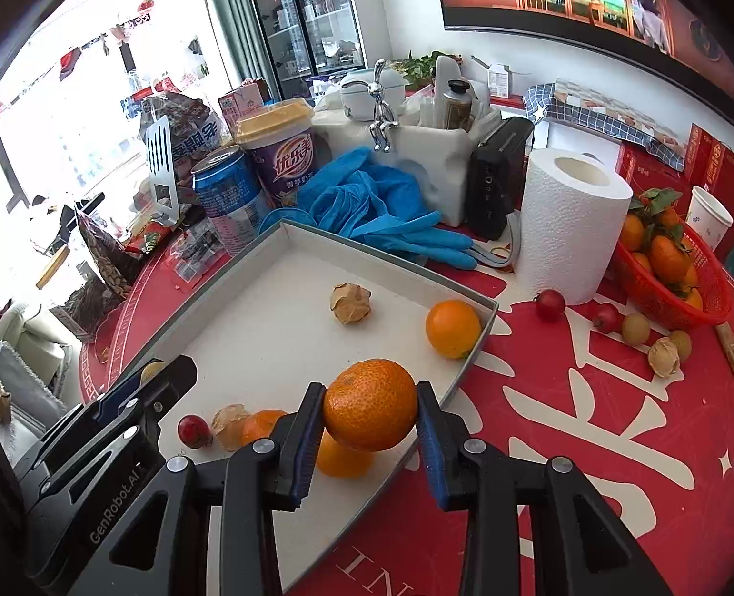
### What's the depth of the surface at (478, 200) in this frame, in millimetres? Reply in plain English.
The picture puts the surface at (478, 200) at a depth of 226 mm.

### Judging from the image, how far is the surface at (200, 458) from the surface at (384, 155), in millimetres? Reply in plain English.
The segment joining the surface at (200, 458) and the surface at (384, 155) has a length of 284 mm.

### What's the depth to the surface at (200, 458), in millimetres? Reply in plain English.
The distance between the lens and the surface at (200, 458) is 155 mm.

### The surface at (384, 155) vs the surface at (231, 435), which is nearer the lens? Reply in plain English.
Between the surface at (384, 155) and the surface at (231, 435), the one closer to the camera is the surface at (231, 435).

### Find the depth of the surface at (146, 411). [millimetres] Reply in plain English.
The picture puts the surface at (146, 411) at a depth of 93 mm.

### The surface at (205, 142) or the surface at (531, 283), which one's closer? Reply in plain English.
In this photo, of the surface at (531, 283) and the surface at (205, 142), the one closer to the camera is the surface at (531, 283).

